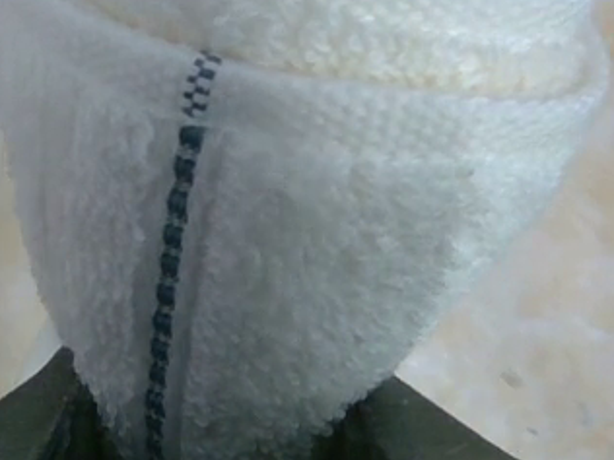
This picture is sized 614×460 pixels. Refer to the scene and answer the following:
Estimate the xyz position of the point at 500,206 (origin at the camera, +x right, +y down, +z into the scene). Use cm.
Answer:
(2.1, -0.3, 9.4)

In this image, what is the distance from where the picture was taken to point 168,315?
0.093 m

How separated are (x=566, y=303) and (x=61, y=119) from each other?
0.965 feet

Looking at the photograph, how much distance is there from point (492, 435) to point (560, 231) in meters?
0.086

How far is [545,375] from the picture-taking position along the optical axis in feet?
1.144

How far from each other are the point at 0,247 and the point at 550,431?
0.746 feet

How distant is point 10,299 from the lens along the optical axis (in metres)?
0.280

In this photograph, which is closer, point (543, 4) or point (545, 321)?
point (543, 4)

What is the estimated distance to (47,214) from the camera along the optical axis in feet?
0.315

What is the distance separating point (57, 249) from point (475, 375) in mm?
265

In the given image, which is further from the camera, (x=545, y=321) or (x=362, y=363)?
(x=545, y=321)

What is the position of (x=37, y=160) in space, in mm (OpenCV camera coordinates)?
(-31, -8, 95)

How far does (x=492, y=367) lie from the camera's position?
0.341m

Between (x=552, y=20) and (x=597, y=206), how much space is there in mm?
278

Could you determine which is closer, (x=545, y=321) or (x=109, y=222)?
(x=109, y=222)

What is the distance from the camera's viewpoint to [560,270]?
0.349 meters

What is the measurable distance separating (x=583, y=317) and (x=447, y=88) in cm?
28.6

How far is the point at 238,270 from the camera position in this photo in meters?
0.091

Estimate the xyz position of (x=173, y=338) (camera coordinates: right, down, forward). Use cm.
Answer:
(-1.5, 1.2, 9.4)

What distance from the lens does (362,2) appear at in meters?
0.083

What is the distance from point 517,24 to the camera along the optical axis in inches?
3.49
